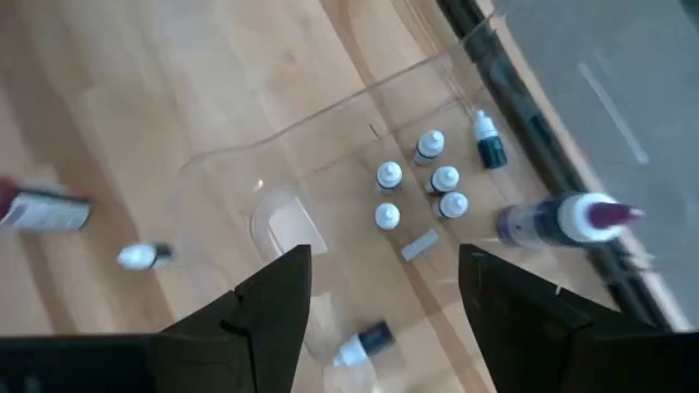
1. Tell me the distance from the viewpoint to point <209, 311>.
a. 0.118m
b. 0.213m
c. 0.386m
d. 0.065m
d
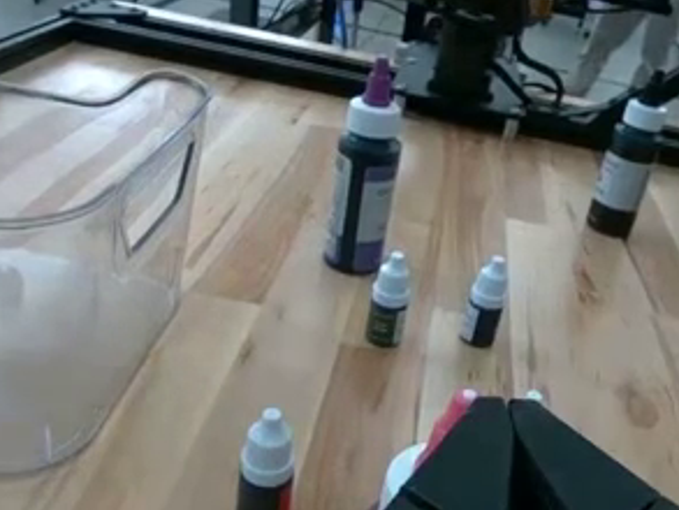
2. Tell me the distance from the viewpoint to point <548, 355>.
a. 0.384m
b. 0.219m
a
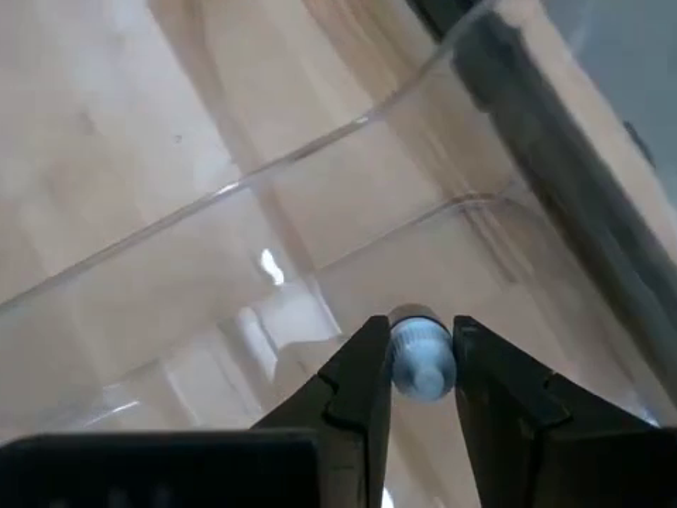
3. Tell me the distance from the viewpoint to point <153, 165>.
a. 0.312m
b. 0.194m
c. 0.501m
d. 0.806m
b
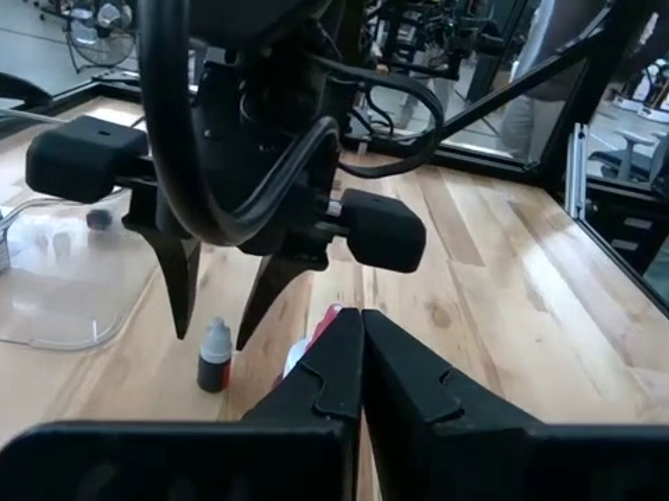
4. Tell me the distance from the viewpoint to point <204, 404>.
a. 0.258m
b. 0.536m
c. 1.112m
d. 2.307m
a
